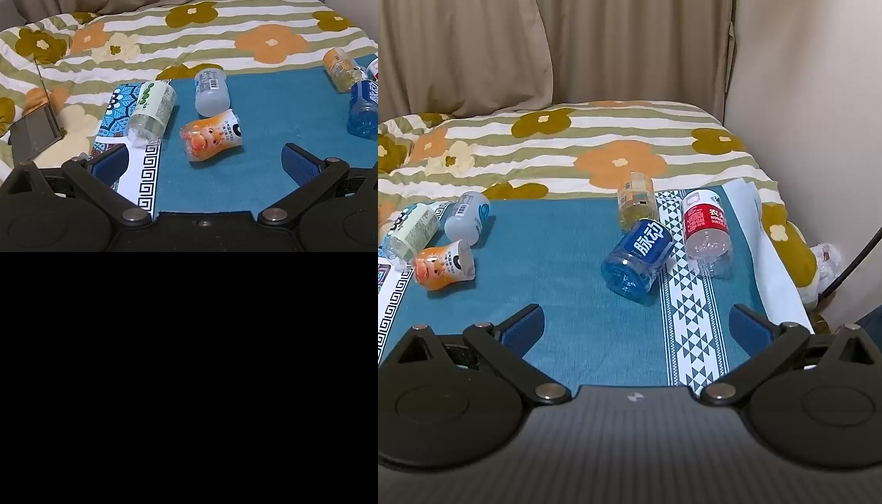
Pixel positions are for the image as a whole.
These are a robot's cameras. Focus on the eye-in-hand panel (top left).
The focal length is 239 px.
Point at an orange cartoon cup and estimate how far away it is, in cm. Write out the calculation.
Pixel: (211, 135)
Edges: (184, 145), (240, 127)
Span in pixels = √((240 − 184)² + (145 − 127)²) = 59 px
Actual span ≈ 8.3 cm
Distance = focal length × actual span / span in pixels = 239 × 8.3 / 59 = 33.6 cm
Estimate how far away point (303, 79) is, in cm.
47.3
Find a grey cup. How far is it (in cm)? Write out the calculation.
Pixel: (212, 92)
Edges: (195, 94), (228, 90)
Span in pixels = √((228 − 195)² + (94 − 90)²) = 33 px
Actual span ≈ 5.7 cm
Distance = focal length × actual span / span in pixels = 239 × 5.7 / 33 = 41.3 cm
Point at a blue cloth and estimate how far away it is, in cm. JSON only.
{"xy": [273, 120], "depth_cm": 40.5}
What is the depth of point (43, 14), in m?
1.329
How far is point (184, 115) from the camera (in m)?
0.437
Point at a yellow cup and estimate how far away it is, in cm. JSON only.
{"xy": [340, 68], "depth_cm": 41.2}
